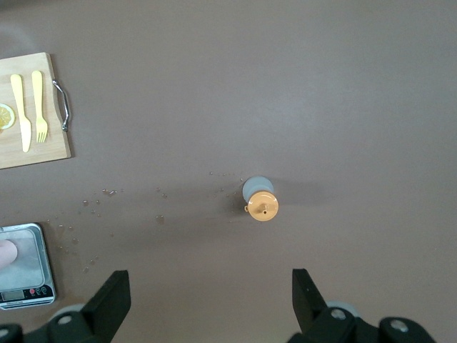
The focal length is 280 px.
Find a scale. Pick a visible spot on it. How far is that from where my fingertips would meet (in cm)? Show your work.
Where the fingertips would meet: at (212, 273), depth ≈ 16.4 cm
Scale: at (26, 279), depth ≈ 64.9 cm
Ahead = object depth - fingertip depth = 64.9 - 16.4 = 48.5 cm
Right of the fingertips ≈ -47.3 cm
Down from the fingertips ≈ 19.2 cm
Total distance = sqrt(ahead^2 + right^2 + down^2) = sqrt(48.5^2 + (-47.3)^2 + 19.2^2) = 70.4 cm
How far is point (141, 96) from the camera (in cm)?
63.0
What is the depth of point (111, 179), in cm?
65.2
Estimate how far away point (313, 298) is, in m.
0.118
